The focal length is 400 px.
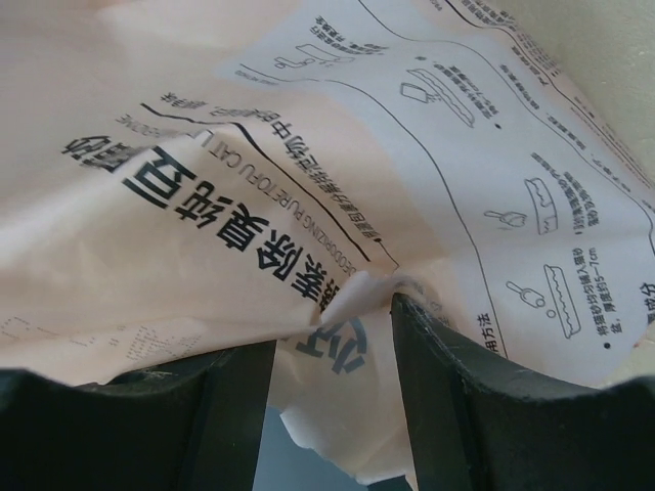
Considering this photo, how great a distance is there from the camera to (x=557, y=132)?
146 mm

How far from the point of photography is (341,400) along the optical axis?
0.135 meters

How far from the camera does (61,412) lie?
4.0 centimetres

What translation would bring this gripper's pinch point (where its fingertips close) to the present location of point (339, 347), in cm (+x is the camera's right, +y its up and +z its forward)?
(0.3, -1.3, -1.9)

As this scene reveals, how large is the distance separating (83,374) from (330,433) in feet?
0.271

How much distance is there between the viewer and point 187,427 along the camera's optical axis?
0.214 feet

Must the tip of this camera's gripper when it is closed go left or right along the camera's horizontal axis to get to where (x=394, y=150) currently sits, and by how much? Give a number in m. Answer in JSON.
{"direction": "right", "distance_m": 0.019}

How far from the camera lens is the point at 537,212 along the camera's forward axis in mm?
134

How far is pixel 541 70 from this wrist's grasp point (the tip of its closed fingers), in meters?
0.123

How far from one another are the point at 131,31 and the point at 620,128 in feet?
0.722

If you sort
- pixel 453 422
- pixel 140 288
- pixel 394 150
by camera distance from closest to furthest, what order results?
pixel 453 422 < pixel 140 288 < pixel 394 150

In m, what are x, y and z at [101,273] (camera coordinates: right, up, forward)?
(-0.053, -0.005, 0.091)

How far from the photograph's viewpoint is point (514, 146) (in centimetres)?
13.5

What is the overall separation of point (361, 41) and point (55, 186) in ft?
0.354

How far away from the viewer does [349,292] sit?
0.381ft

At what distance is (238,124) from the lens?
0.103m

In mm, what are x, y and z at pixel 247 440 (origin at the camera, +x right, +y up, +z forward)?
(-23, -49, 105)

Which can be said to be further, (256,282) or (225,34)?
(225,34)

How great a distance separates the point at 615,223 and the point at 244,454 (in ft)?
0.471

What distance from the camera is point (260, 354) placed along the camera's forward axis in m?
0.116

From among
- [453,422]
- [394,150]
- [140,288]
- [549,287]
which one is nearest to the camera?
[453,422]

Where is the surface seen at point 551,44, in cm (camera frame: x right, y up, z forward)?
(11.0, 10.6, 20.3)

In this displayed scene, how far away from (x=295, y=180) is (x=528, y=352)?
0.319 feet

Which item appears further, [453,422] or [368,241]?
[368,241]

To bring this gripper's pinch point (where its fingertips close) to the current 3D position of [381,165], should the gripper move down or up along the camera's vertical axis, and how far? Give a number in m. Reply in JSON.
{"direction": "up", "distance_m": 0.043}

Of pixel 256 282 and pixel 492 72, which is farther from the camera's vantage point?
pixel 492 72
